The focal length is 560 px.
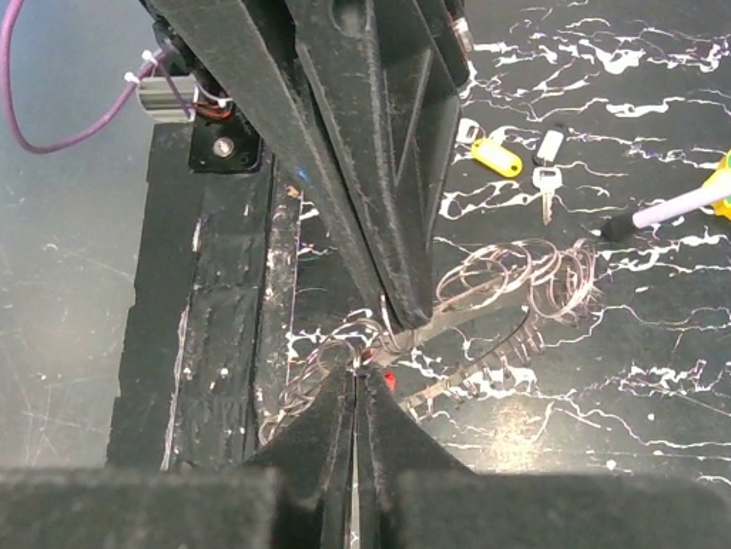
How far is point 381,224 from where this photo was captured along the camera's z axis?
14.3 centimetres

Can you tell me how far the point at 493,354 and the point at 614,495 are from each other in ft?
1.424

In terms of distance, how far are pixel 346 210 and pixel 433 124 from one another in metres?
0.050

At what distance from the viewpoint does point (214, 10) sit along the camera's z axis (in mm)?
130

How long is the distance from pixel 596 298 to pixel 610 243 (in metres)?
0.051

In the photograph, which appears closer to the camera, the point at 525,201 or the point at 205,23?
the point at 205,23

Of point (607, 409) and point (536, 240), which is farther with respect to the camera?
point (536, 240)

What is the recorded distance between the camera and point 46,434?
47.5 cm

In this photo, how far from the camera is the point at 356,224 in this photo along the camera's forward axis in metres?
0.148

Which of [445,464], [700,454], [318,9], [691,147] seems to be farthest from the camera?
[691,147]

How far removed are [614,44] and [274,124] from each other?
499mm

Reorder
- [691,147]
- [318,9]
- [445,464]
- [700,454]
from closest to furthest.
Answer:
[445,464] < [318,9] < [700,454] < [691,147]

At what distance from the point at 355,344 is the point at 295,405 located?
2.80 inches

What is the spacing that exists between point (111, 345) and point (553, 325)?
1.256 ft

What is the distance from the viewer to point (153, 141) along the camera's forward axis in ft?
1.825

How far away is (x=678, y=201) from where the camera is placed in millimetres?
417

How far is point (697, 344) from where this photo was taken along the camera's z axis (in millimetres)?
438

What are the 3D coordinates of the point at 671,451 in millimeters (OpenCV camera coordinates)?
(232, 134, 416)

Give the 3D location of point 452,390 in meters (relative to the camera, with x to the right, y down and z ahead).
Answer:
(0.070, 0.093, 0.448)

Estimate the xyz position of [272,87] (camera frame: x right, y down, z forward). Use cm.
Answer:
(-2.3, -4.5, 13.8)

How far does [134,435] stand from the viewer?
465 mm

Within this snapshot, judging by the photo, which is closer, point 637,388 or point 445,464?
point 445,464

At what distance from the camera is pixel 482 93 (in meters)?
0.531
